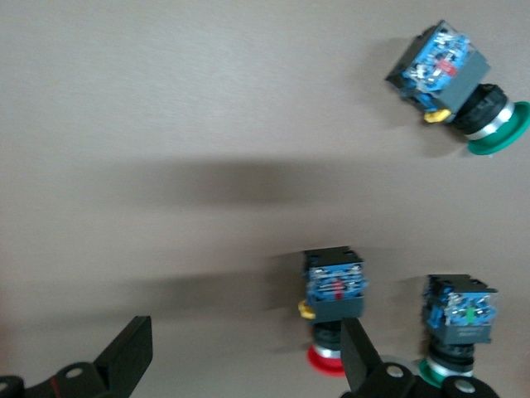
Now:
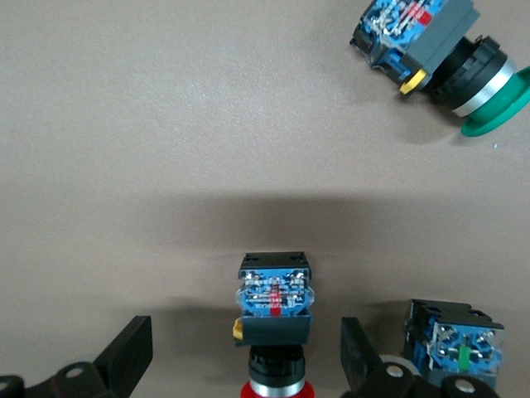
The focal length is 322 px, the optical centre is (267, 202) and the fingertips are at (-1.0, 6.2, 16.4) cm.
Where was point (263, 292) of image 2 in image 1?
[329, 283]
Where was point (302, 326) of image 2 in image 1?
[359, 304]
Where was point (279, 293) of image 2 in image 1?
[341, 282]
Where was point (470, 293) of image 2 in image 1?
[469, 267]
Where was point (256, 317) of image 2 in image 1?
[324, 302]
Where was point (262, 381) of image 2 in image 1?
[328, 347]
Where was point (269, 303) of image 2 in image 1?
[334, 290]
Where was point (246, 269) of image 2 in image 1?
[315, 266]
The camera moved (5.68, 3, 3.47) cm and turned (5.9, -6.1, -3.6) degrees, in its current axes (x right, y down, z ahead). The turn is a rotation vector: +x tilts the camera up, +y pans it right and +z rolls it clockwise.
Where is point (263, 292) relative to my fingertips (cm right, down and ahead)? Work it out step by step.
Same point in image 1: (329, 283)
Lens distortion: small
Without the rotation = (329, 283) rotated by (-5.9, 6.1, 3.6) degrees = (361, 327)
Parallax in x = 361 - 263 = 98 px
Pixels from centre = 361 - 267 = 94 px
Depth = (focal length * move right - pixels from centre * move ahead) / parallax = (322 * 5.68 - 94 * 3.47) / 98 = (1828.96 - 326.18) / 98 = 1502.78 / 98 = 15.3 cm
Right of the camera = (x - centre x) * depth / focal length = (263 - 267) * 15.3 / 322 = -0.2 cm
Down from the camera = (y - centre y) * depth / focal length = (292 - 202) * 15.3 / 322 = 4.3 cm
Offset = (right, down, depth) - fingertips = (-0.2, 4.3, 15.3) - (-1.0, 6.2, 16.4) = (0.8, -1.9, -1.1) cm
Would the fingertips close on that exact spot? no
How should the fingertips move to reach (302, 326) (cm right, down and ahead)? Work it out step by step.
Same point in image 1: (359, 304)
Lens distortion: small
Without the rotation = (359, 304) rotated by (-5.9, 6.1, 3.6) degrees = (394, 354)
Parallax in x = 394 - 302 = 92 px
Pixels from centre = 394 - 267 = 127 px
Depth = (focal length * move right - pixels from centre * move ahead) / parallax = (322 * 5.68 - 127 * 3.47) / 92 = (1828.96 - 440.69) / 92 = 1388.27 / 92 = 15.1 cm
Right of the camera = (x - centre x) * depth / focal length = (302 - 267) * 15.1 / 322 = 1.6 cm
Down from the camera = (y - centre y) * depth / focal length = (326 - 202) * 15.1 / 322 = 5.8 cm
Offset = (right, down, depth) - fingertips = (1.6, 5.8, 15.1) - (-1.0, 6.2, 16.4) = (2.6, -0.4, -1.3) cm
Would the fingertips close on that exact spot? maybe
